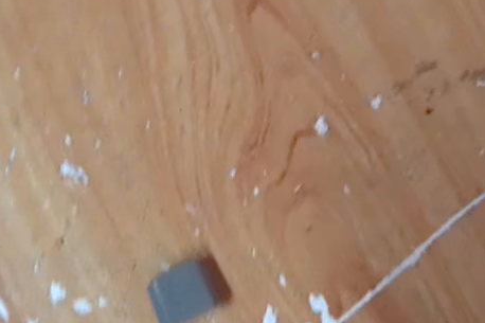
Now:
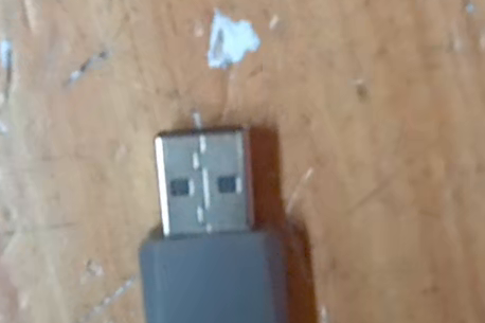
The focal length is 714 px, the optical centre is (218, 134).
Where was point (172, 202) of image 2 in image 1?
out of view
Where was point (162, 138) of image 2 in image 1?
out of view
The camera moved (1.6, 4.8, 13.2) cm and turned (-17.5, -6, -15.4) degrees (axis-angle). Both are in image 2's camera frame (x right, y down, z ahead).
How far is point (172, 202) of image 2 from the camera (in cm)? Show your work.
Match in image 1: out of view, so can't triangulate
Estimated depth ≈ 9.7 cm
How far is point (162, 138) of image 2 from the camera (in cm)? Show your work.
Match in image 1: out of view, so can't triangulate
Estimated depth ≈ 9.6 cm
